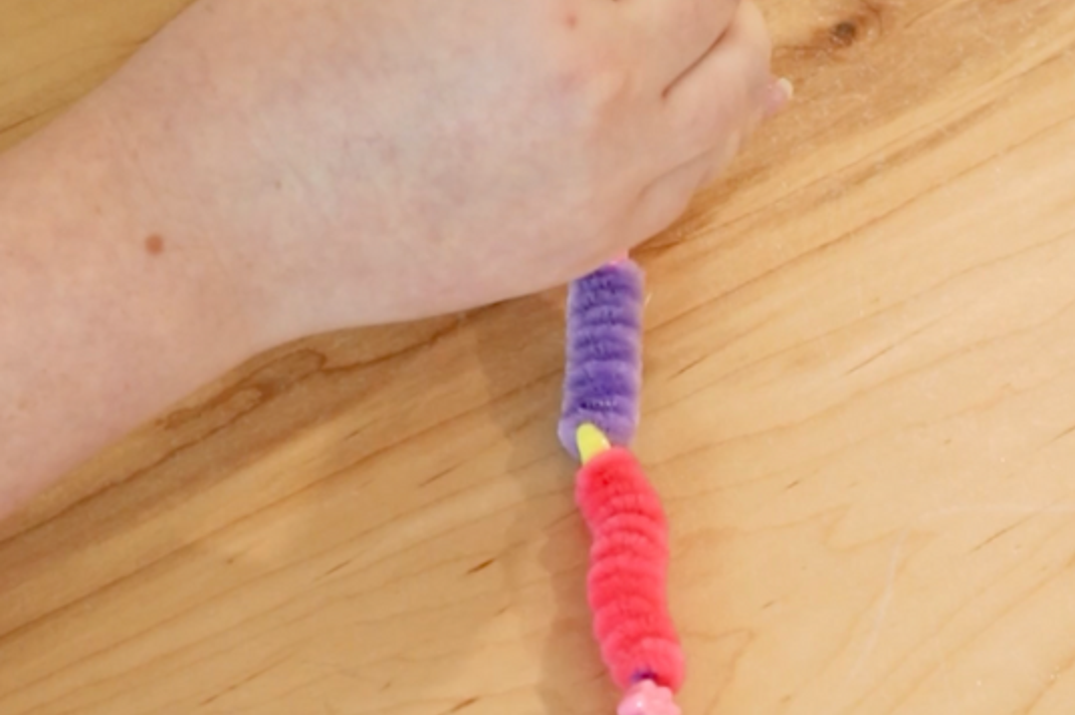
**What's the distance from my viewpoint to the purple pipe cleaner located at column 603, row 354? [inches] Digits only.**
12.4

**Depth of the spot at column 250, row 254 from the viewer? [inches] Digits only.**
11.4

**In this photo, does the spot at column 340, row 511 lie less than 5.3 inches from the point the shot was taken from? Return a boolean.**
false

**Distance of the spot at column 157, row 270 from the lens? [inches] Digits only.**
11.3

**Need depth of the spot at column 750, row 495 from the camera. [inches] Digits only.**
12.2

